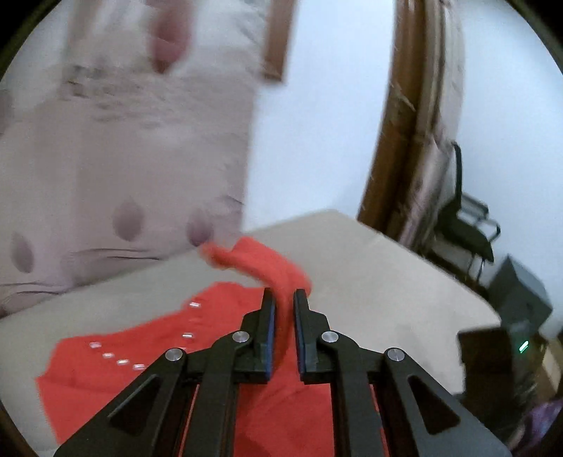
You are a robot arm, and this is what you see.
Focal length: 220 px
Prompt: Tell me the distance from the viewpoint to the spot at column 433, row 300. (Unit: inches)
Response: About 12.8 inches

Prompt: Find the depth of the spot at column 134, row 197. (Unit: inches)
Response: About 9.8 inches

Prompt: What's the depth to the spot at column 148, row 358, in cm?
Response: About 17.5 centimetres

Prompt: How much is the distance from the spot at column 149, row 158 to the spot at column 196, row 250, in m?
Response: About 0.183 metres

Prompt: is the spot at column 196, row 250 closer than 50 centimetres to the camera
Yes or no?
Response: Yes

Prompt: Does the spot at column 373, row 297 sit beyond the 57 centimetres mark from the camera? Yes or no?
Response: No

